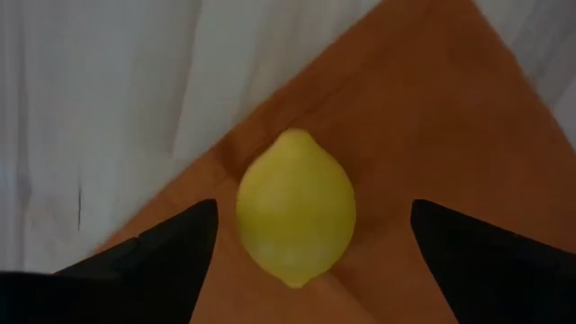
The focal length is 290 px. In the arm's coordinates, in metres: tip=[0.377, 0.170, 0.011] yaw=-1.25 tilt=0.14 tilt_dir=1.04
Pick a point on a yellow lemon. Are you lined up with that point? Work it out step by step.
Yellow lemon: pixel (295, 207)
Going straight down, the gripper lands at: (316, 215)
Gap right in the image ≈ -0.007 m
Gap up in the image ≈ 0.011 m
Image right, in the arm's axes = (cos(yaw), sin(yaw)) = (cos(-1.25), sin(-1.25)) = (0.315, -0.949)
Image up, in the arm's axes = (-sin(yaw), cos(yaw)) = (0.949, 0.315)
Move = gap right * image right + gap up * image up = -0.007 * (0.315, -0.949) + 0.011 * (0.949, 0.315) = (0.008, 0.010) m
New position = tip + move = (0.377, 0.170) + (0.008, 0.010) = (0.385, 0.180) m
Length of the move = sqrt(0.008^2 + 0.010^2) = 0.013 m
Lined up (within 0.02 m)? 0.013 < 0.02, so yes
